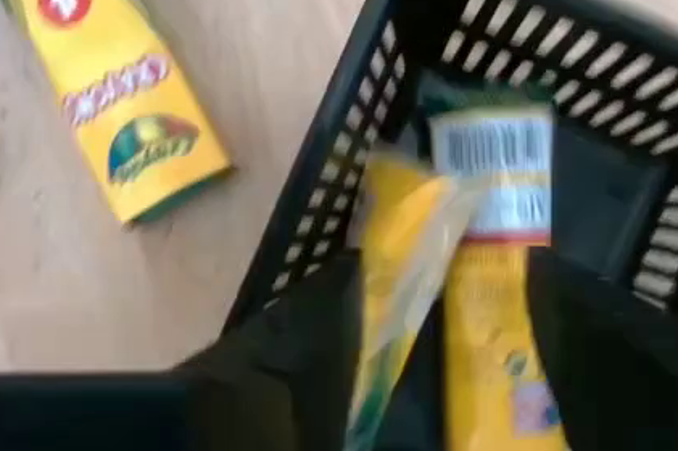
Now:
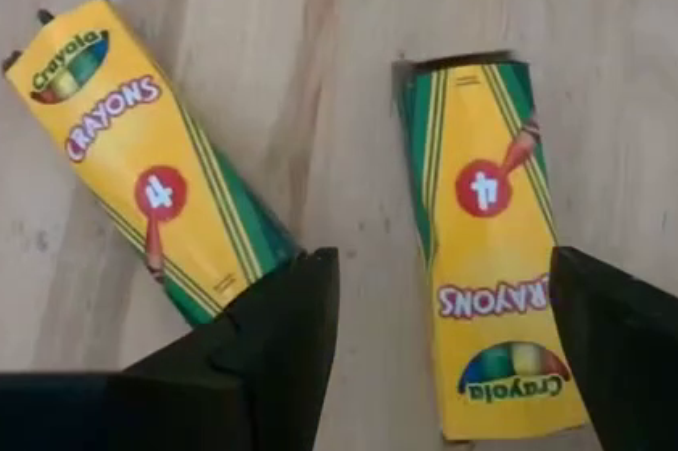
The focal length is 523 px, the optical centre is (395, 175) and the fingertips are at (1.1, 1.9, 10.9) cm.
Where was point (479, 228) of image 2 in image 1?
[73, 35]
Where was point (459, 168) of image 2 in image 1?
out of view
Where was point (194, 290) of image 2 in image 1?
out of view
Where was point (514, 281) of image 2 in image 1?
[119, 66]
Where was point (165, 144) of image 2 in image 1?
out of view
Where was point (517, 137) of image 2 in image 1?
out of view
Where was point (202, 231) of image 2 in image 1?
out of view
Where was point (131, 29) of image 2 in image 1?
out of view
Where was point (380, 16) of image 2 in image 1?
out of view
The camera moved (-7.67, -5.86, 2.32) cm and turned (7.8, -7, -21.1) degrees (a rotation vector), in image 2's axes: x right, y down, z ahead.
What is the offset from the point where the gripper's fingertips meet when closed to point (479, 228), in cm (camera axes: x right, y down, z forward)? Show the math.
Same point in image 1: (73, 35)
Lens distortion: small
Corrected for the turn = (73, 35) rotated by (-7.8, 7, 21.1) degrees = (216, 29)
Disparity in x = 216 − 479 = -263 px
Pixels from centre = 216 − 395 = -179 px
Depth = (focal length × move right − pixels from centre × move ahead) ÷ disparity = (523 × (-7.67) − (-179) × 2.32) ÷ (-263) = (-4011.41 − (-415.28)) ÷ (-263) = -3596.13 ÷ (-263) = 13.7 cm
Right of the camera = (x − centre x) × depth ÷ focal length = (479 − 395) × 13.7 ÷ 523 = 2.2 cm
Down from the camera = (y − centre y) × depth ÷ focal length = (228 − 175) × 13.7 ÷ 523 = 1.4 cm
Offset = (right, down, depth) − fingertips = (2.2, 1.4, 13.7) − (1.1, 1.9, 10.9) = (1.1, -0.5, 2.8) cm
Between the fingers? no
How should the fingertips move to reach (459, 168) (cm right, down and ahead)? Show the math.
Same point in image 1: out of view, so can't triangulate
Depth ≈ 13.8 cm
Right of the camera = (x − centre x) × depth ÷ focal length = (459 − 395) × 13.8 ÷ 523 = 1.7 cm
Down from the camera = (y − centre y) × depth ÷ focal length = (168 − 175) × 13.8 ÷ 523 = -0.2 cm
Offset = (right, down, depth) − fingertips = (1.7, -0.2, 13.8) − (1.1, 1.9, 10.9) = (0.6, -2.1, 2.9) cm
Between the fingers? no
